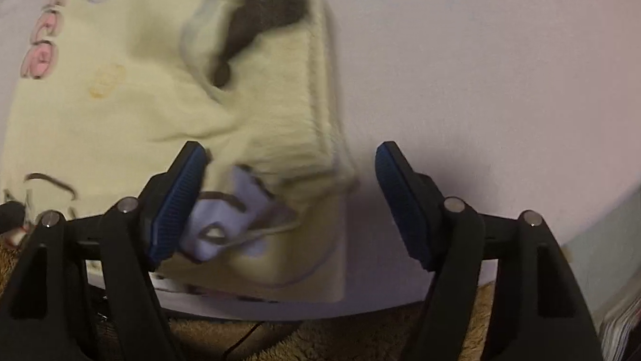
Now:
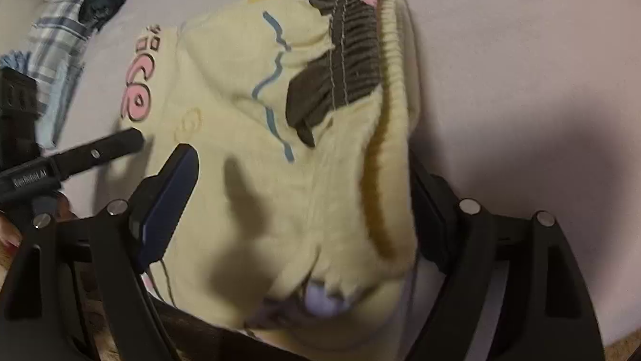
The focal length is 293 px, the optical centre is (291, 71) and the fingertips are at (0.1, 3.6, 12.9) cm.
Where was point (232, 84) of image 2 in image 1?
[156, 34]
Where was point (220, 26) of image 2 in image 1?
out of view
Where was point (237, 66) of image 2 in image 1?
[163, 17]
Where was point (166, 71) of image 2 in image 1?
[79, 26]
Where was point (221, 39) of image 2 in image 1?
out of view
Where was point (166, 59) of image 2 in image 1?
[78, 13]
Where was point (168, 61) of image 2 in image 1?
[81, 15]
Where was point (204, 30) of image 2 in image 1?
out of view
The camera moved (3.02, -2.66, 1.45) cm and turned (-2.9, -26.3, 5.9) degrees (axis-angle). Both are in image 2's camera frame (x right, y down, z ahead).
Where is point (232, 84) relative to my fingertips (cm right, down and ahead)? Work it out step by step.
In image 1: (156, 34)
Lens distortion: too large to triangulate
Depth by eye ≈ 15.1 cm
Right of the camera = (x - centre x) · depth / focal length = (232 - 291) · 15.1 / 293 = -3.0 cm
Down from the camera = (y - centre y) · depth / focal length = (84 - 71) · 15.1 / 293 = 0.7 cm
From the fingertips = (right, down, depth) - fingertips = (-3.0, 0.7, 15.1) - (0.1, 3.6, 12.9) = (-3.1, -2.9, 2.2) cm
Between the fingers? no
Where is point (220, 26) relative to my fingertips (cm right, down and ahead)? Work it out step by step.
In image 1: out of view, so can't triangulate
Depth by eye ≈ 17.1 cm
Right of the camera ≈ -4.3 cm
Down from the camera ≈ -2.7 cm
From the fingertips = (right, down, depth) - fingertips = (-4.3, -2.7, 17.1) - (0.1, 3.6, 12.9) = (-4.4, -6.3, 4.2) cm
Between the fingers? no
